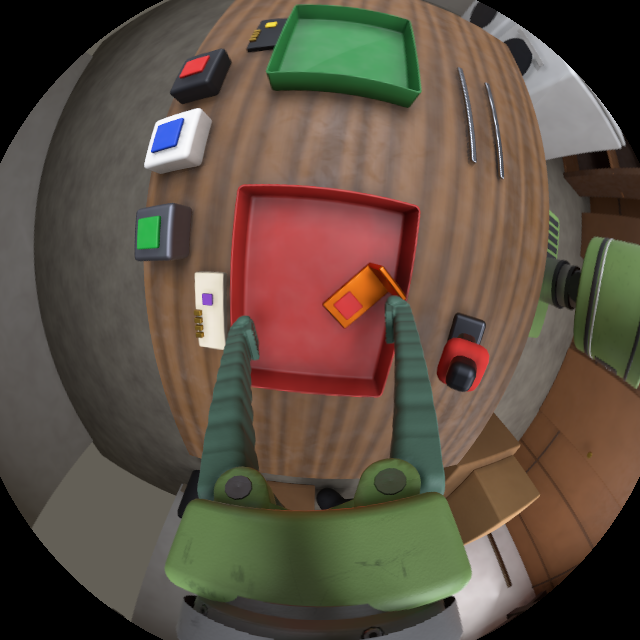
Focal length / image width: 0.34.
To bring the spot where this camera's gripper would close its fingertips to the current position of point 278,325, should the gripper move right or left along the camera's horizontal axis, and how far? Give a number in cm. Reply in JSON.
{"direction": "left", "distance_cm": 6.1}

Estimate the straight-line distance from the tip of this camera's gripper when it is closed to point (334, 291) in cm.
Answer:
7.8

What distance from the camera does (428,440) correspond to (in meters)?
0.06

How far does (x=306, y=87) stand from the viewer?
183 millimetres

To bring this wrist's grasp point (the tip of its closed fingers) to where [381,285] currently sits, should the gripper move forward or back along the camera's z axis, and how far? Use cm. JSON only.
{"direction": "forward", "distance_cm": 5.1}

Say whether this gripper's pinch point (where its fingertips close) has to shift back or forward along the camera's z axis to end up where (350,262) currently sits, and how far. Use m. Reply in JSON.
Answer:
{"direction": "forward", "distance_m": 0.049}

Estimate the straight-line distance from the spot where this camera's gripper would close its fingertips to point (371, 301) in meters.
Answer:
0.10

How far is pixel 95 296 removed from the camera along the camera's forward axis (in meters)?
1.05

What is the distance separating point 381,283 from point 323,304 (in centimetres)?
8.5

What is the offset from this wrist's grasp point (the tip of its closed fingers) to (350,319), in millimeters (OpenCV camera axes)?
(43, -4, 66)

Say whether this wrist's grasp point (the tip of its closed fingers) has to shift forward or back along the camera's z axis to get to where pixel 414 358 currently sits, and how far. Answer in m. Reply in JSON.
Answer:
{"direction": "back", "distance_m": 0.120}

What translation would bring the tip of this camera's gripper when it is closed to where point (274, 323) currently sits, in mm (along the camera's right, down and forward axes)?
(-67, 2, 77)

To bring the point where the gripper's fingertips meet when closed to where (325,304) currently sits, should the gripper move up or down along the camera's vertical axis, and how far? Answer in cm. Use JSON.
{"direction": "up", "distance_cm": 2.4}

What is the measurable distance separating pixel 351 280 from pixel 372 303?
4.4 centimetres

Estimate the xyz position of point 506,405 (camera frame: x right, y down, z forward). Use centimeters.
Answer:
(185.1, 84.9, 144.1)

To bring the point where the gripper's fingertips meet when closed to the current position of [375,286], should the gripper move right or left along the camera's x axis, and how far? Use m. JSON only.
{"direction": "right", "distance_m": 0.076}

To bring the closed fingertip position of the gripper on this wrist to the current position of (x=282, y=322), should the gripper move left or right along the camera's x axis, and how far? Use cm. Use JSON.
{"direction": "left", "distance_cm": 5.5}

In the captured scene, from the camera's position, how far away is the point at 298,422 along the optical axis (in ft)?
1.24

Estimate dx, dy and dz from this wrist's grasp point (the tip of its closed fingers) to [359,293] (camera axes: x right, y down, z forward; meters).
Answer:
(0.054, -0.039, 0.054)

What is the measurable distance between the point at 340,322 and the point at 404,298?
0.10m
